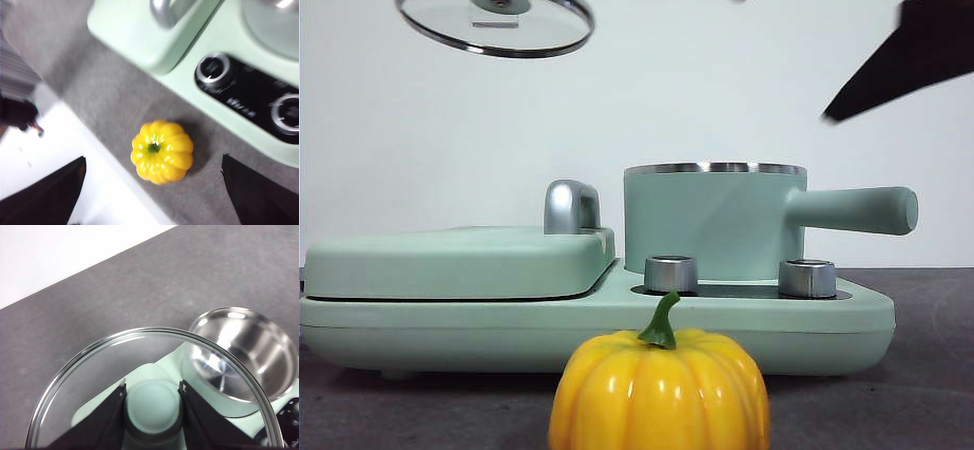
I want to know the distance between the gripper fingertips and the pumpkin @ (162, 151). Measure in centimeters.
=> Distance is 13.2 centimetres.
